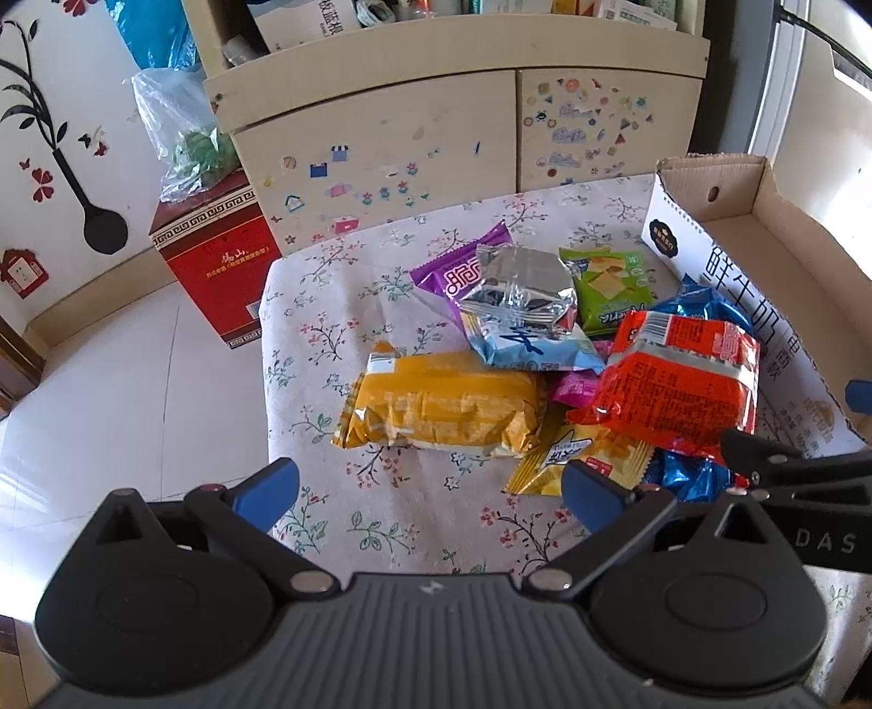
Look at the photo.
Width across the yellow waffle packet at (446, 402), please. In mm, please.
56

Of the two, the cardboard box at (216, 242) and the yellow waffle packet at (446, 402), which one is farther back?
cardboard box

